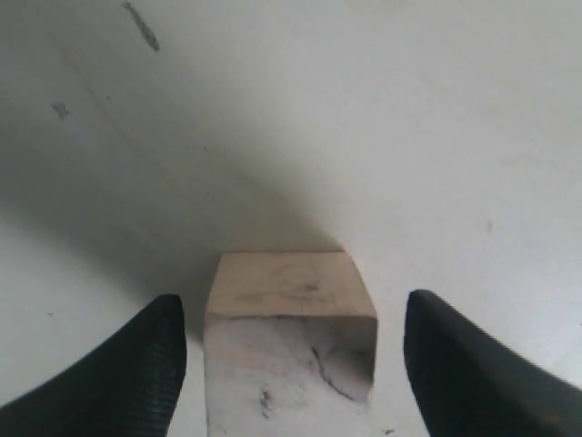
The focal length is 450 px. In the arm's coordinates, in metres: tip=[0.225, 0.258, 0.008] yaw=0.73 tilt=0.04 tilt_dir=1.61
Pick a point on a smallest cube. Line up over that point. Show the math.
Smallest cube: pixel (291, 328)
Where the gripper would land: (295, 327)
Gap right in the picture ~ -0.002 m
Gap up in the picture ~ 0.010 m
Picture right, in the arm's axes = (cos(yaw), sin(yaw)) = (cos(0.73), sin(0.73)) = (0.745, 0.667)
Picture up, in the arm's axes = (-sin(yaw), cos(yaw)) = (-0.667, 0.745)
Move = gap right * picture right + gap up * picture up = -0.002 * (0.745, 0.667) + 0.010 * (-0.667, 0.745) = (-0.008, 0.006) m
Target = tip + move = (0.225, 0.258) + (-0.008, 0.006) = (0.217, 0.264) m
Distance to move = sqrt((-0.008)**2 + 0.006**2) = 0.010 m
Lined up before moving (within 0.02 m)? 0.010 < 0.02, so yes
